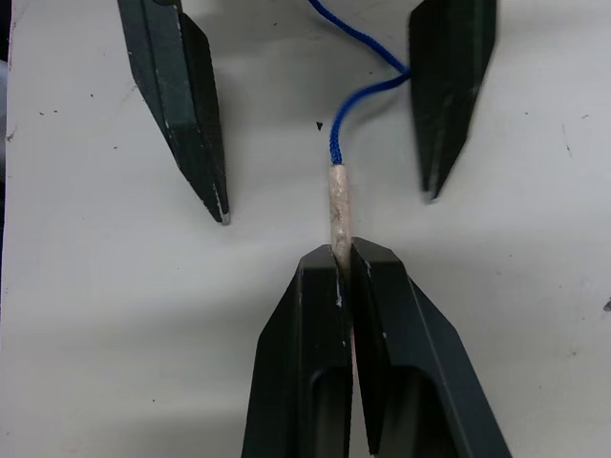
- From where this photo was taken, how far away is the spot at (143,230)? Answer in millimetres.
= 101
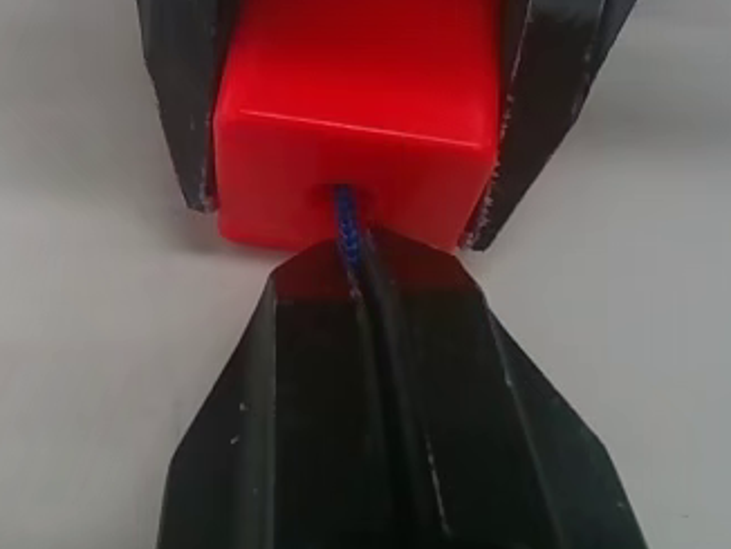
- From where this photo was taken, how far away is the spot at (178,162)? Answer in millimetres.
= 99
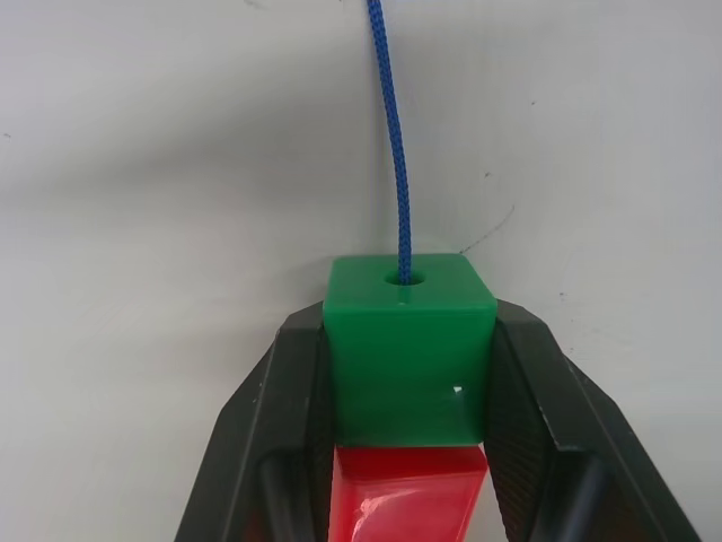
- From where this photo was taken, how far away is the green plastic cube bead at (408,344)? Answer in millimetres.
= 75
